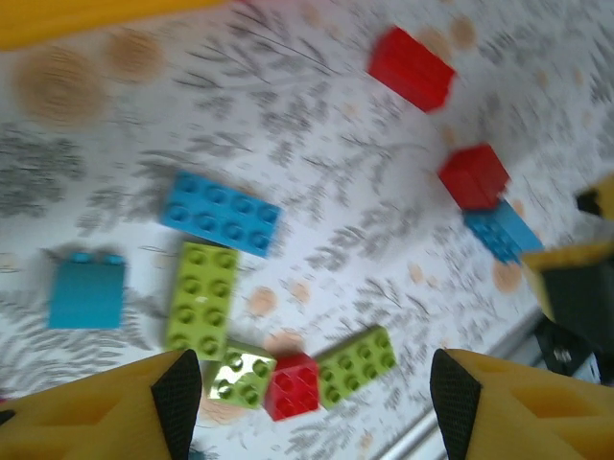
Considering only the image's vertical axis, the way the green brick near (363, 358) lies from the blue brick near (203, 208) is down.
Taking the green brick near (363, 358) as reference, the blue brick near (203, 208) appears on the left side in the photo.
